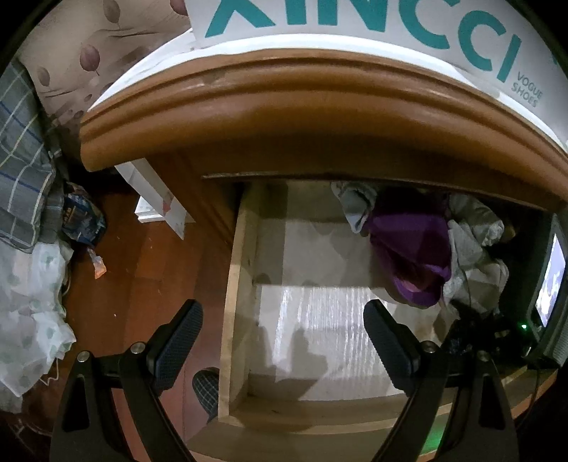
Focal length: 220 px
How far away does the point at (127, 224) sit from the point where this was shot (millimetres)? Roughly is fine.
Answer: 631 millimeters
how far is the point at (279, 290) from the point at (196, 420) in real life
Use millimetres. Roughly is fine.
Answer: 477 millimeters
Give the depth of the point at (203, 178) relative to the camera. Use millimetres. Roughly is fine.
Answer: 145 millimeters
